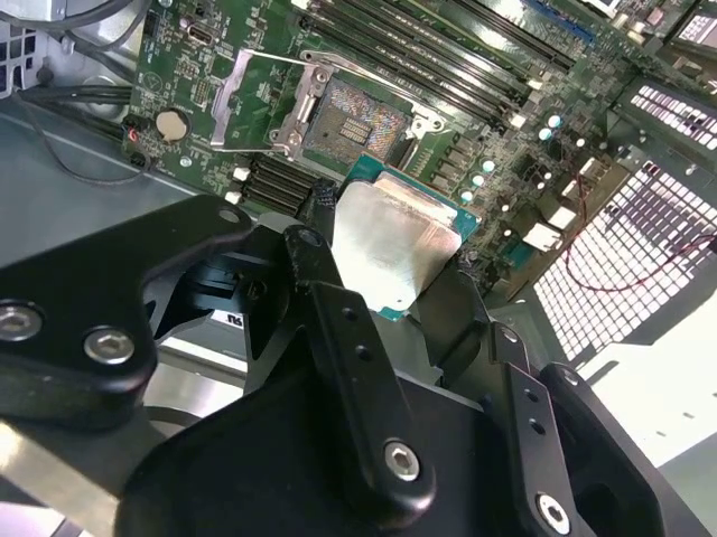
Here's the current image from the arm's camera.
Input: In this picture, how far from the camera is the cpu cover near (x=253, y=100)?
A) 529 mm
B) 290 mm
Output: B
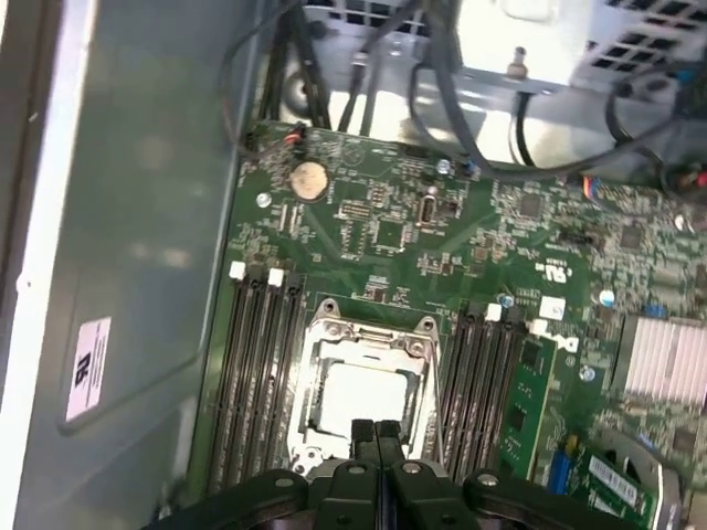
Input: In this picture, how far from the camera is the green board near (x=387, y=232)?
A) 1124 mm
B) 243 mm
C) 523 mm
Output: B
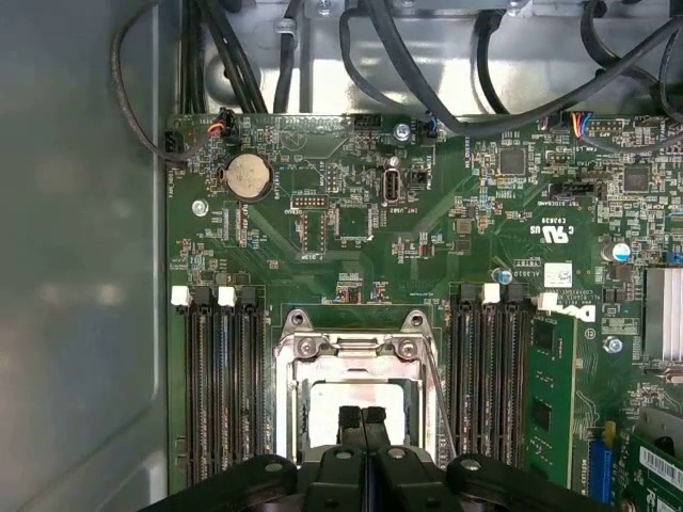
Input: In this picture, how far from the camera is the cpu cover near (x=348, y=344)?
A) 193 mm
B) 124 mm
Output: A
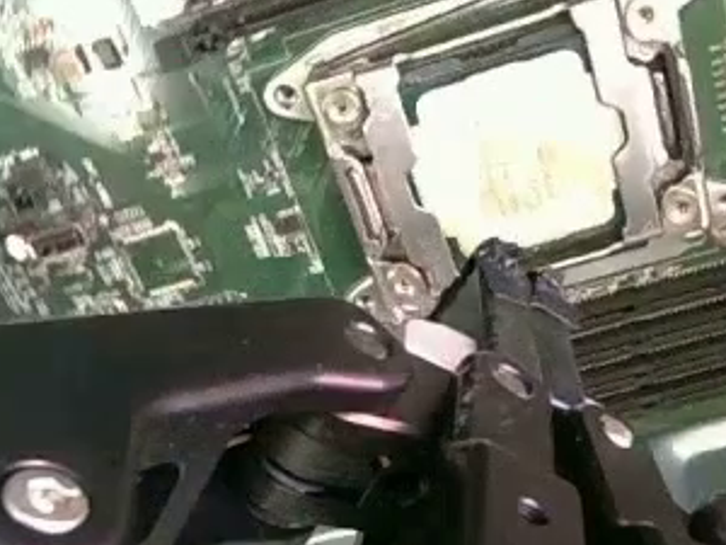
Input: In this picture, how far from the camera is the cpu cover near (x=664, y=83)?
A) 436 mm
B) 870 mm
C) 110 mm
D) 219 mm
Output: D
